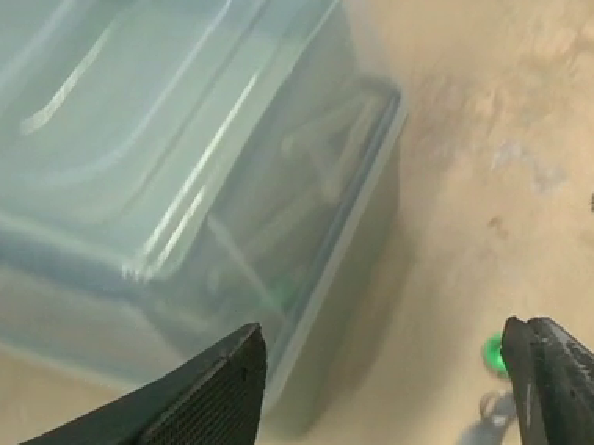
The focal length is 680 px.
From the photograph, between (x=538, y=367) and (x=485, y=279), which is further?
(x=485, y=279)

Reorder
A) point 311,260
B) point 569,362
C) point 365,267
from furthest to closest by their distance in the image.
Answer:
point 365,267, point 311,260, point 569,362

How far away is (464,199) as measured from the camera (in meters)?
0.47

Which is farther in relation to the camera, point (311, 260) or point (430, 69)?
point (430, 69)

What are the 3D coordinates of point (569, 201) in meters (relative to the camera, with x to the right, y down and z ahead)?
(0.192, -0.015, 0.450)

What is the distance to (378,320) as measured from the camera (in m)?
0.44

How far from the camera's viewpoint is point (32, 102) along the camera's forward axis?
29.4cm

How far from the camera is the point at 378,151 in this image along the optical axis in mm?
370

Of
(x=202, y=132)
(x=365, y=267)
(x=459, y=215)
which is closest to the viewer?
(x=202, y=132)

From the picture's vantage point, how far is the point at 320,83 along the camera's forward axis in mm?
325

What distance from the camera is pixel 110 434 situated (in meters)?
0.09

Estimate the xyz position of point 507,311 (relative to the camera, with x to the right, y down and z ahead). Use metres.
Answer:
(0.135, 0.058, 0.420)

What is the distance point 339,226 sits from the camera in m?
0.35

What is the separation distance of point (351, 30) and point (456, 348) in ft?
0.68

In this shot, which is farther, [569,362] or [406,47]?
[406,47]

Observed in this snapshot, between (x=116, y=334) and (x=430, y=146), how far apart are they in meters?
0.30

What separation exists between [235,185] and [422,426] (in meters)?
0.21

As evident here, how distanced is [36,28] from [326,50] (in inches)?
4.98

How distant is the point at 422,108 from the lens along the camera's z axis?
52.5 centimetres

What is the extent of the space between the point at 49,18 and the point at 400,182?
0.845ft

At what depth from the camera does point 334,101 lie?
34.2 cm

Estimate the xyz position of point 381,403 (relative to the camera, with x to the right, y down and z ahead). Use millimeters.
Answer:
(52, 111, 411)

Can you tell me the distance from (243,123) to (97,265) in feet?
0.26
